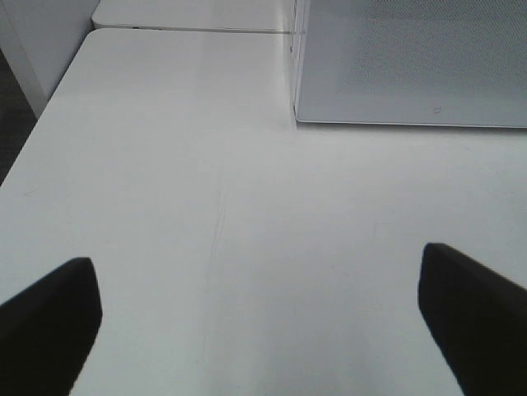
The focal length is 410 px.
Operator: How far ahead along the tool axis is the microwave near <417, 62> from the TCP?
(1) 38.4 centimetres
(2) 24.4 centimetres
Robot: (1)
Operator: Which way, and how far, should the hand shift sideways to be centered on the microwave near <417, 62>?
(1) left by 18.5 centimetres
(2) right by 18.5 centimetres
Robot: (2)
